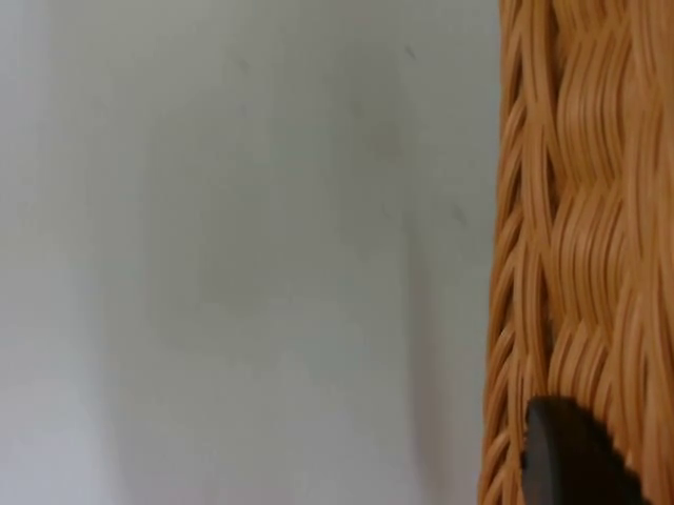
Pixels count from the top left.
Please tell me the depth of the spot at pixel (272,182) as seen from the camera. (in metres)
0.207 m

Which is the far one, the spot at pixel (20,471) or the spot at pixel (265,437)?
The spot at pixel (265,437)

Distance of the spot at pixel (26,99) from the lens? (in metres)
0.171 m

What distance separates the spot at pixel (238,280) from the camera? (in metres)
0.201 m

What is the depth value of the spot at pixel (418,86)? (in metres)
0.234 m

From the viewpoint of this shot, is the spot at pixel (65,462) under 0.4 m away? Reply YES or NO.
YES

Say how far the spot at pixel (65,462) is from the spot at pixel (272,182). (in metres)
0.101 m

